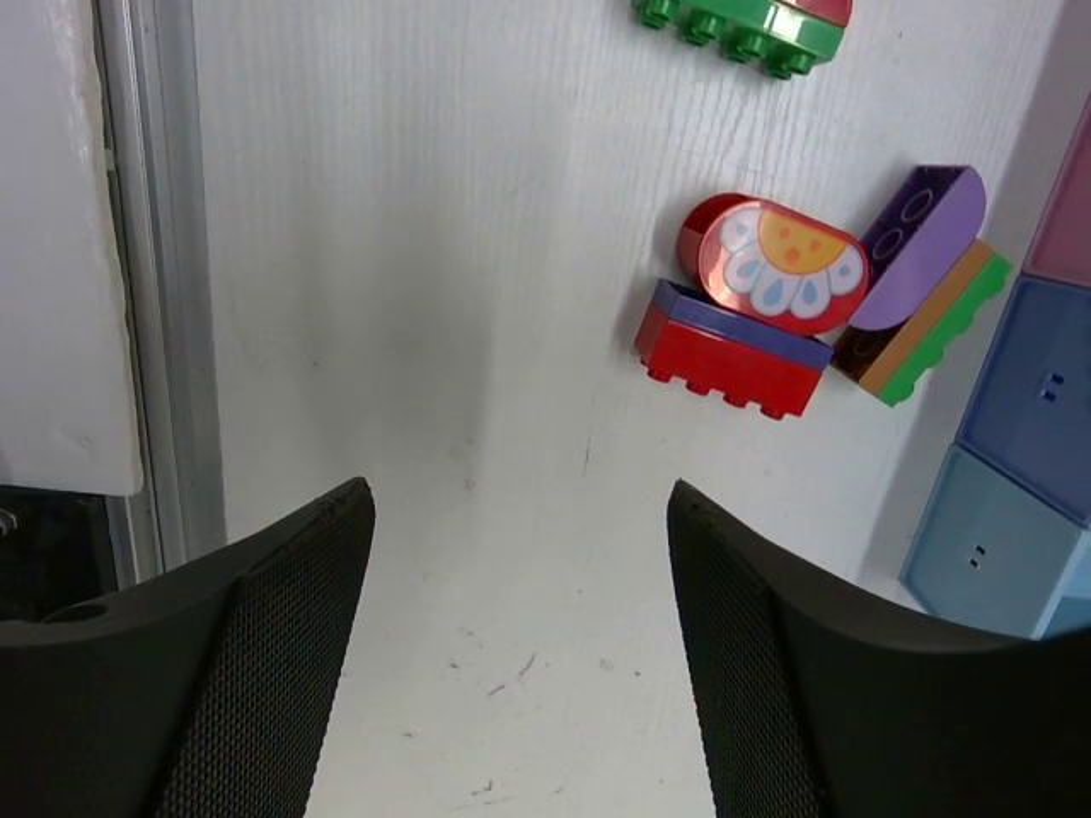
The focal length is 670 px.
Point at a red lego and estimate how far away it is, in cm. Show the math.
Pixel: (732, 357)
Opposite edges: (638, 335), (806, 402)
Apparent size = sqrt((806 - 638)^2 + (402 - 335)^2) = 181 px
True size ≈ 6.8 cm
Depth = focal length * true size / apparent size = 670 * 6.8 / 181 = 25.2 cm
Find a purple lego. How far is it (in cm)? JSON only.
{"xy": [921, 227], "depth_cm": 22.9}
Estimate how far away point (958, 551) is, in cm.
28.3
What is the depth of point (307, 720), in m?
0.111
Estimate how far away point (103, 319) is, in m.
0.257
